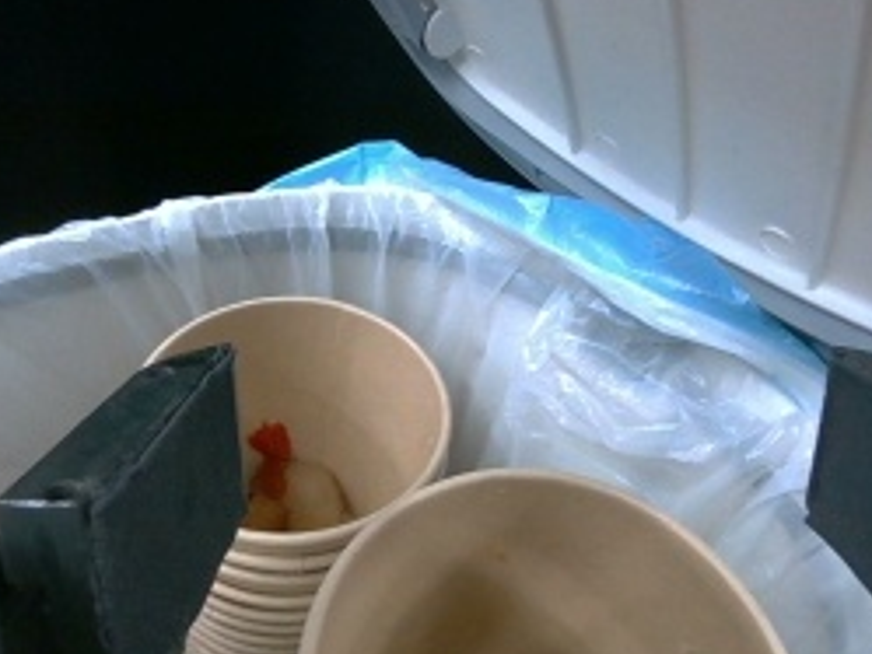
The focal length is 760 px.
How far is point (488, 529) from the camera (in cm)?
14.1
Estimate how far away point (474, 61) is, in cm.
19.1
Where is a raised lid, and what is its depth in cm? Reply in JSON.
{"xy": [842, 113], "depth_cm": 11.2}
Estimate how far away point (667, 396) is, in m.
0.174
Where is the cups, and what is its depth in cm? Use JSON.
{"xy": [544, 617], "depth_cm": 15.3}
